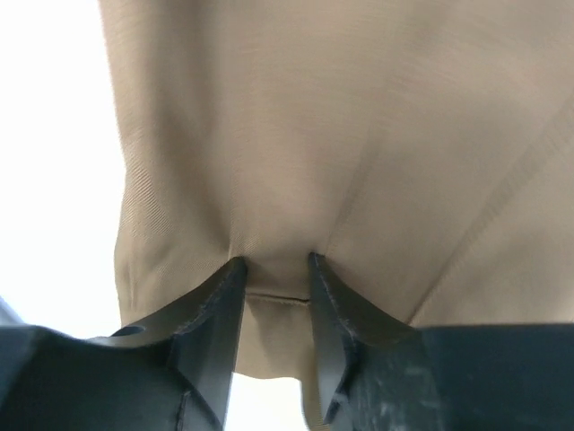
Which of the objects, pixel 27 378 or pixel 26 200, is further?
pixel 26 200

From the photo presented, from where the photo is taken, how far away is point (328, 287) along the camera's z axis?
105 mm

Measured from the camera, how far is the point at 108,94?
0.454 ft

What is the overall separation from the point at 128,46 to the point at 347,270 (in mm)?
115

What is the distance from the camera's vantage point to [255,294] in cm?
15.5

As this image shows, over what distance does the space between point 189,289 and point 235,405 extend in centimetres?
9.3

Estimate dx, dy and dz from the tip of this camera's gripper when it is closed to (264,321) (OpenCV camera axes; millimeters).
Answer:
(-6, 27, 11)

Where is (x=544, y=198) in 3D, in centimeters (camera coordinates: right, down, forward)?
(8.9, -0.7, 12.2)

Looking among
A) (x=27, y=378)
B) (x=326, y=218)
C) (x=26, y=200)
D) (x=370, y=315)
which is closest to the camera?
(x=27, y=378)

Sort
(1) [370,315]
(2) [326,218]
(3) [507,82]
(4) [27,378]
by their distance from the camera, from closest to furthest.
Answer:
(4) [27,378] < (1) [370,315] < (3) [507,82] < (2) [326,218]

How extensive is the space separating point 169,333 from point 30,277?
0.180 m

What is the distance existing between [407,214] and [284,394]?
0.124 meters

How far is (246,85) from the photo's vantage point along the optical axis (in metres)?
0.120

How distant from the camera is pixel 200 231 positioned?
14.7 cm

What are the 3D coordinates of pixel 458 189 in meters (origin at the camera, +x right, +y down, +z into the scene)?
(0.062, -0.011, 0.129)

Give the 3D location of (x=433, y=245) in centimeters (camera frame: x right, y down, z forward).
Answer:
(5.7, 1.1, 14.0)

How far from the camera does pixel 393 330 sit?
0.073 m

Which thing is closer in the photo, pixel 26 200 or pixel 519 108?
pixel 519 108

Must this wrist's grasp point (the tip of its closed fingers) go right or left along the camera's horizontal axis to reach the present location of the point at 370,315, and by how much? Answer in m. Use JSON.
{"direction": "right", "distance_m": 0.025}

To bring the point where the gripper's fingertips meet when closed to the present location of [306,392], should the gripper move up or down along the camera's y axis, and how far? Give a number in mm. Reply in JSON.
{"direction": "down", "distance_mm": 68}

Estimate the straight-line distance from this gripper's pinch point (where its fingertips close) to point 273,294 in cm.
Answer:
1.5

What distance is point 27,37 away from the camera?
0.136 m

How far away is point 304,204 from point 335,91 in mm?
42

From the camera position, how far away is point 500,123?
116 millimetres

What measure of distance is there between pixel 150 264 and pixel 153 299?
1.9 cm

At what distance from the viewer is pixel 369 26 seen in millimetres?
108
